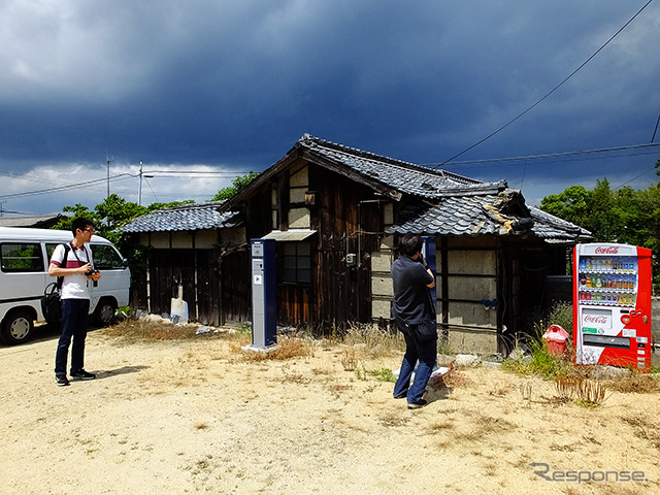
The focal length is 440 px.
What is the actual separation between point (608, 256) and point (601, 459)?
3.73 meters

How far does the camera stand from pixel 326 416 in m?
4.84

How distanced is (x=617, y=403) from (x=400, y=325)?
2629mm

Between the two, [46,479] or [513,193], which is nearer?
[46,479]

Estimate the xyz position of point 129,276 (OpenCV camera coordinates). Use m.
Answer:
(-5.21, 0.76, 11.48)

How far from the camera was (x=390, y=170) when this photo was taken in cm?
1100

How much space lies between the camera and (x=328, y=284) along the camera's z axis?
9000mm

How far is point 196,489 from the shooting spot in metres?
3.39

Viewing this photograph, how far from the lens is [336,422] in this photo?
4.65 metres

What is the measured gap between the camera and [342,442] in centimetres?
416

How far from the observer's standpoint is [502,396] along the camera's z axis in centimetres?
536

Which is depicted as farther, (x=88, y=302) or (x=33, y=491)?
(x=88, y=302)

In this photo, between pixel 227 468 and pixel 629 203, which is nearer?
pixel 227 468

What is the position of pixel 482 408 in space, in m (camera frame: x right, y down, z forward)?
(1.70, 1.80, 4.93)

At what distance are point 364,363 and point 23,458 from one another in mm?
4528

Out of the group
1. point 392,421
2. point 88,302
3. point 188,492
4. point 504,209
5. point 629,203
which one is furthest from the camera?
point 629,203

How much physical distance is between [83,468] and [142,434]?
0.71 m

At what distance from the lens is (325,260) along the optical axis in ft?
29.6

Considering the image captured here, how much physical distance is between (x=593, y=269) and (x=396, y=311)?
3618 millimetres

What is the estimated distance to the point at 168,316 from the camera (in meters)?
11.9

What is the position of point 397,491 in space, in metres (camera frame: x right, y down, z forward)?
(0.50, 1.82, 3.30)

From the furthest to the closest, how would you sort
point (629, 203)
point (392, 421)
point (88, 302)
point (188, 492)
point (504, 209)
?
point (629, 203), point (504, 209), point (88, 302), point (392, 421), point (188, 492)

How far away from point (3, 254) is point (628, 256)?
11008mm
